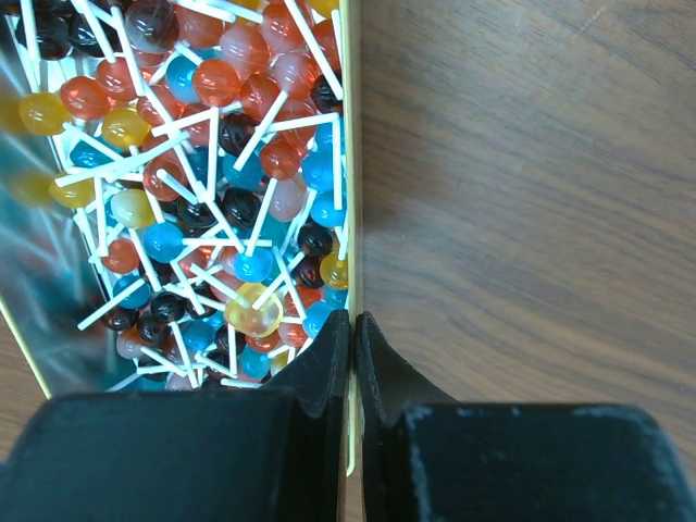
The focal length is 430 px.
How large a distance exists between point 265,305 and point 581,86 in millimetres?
138

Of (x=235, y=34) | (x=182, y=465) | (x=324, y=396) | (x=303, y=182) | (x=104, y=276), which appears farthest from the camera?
(x=104, y=276)

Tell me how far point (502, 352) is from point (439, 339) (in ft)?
0.108

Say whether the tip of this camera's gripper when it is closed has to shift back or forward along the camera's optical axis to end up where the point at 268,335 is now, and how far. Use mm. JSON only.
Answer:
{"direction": "forward", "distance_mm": 29}

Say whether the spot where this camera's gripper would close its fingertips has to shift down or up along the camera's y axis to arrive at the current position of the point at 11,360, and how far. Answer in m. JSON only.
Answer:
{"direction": "down", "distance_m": 0.033}

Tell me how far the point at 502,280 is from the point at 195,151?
135 millimetres

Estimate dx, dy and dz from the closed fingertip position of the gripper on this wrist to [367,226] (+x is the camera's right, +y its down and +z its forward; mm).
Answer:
(6, -35, 28)

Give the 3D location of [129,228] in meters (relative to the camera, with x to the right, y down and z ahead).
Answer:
(-0.087, -0.015, 0.164)

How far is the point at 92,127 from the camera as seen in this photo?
5.96 inches

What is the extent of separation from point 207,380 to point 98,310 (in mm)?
54

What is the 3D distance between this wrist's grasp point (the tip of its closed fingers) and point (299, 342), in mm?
38

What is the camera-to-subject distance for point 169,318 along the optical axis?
17.7cm

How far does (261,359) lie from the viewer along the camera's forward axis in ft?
0.605

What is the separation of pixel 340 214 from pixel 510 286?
8.7cm

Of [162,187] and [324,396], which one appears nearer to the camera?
[324,396]

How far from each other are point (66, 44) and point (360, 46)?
96mm

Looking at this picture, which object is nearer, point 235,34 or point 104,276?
point 235,34

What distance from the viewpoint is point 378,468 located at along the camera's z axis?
0.170 feet

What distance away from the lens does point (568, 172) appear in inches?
6.34

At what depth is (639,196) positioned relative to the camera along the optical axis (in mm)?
165

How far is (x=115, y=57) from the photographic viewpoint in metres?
0.137

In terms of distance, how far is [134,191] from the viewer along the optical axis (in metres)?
0.156

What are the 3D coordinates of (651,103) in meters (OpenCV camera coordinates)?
(0.103, -0.057, 0.147)

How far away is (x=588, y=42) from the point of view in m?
0.138

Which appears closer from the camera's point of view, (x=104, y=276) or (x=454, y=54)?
(x=454, y=54)

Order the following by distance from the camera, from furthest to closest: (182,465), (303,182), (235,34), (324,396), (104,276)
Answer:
(104,276)
(303,182)
(235,34)
(324,396)
(182,465)

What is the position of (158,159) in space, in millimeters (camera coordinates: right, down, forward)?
(-69, -38, 147)
